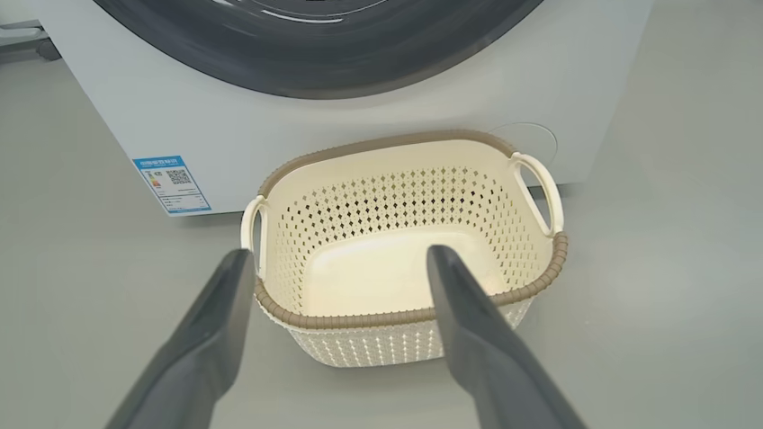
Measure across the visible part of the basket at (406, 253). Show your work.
Actual span ≈ 23.9 cm
Opposite edges: (386, 139), (426, 359)
Span in pixels = √((426 - 386)² + (359 - 139)²) = 224 px
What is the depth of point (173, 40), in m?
0.390
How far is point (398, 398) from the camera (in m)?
0.450
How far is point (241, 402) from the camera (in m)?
0.467
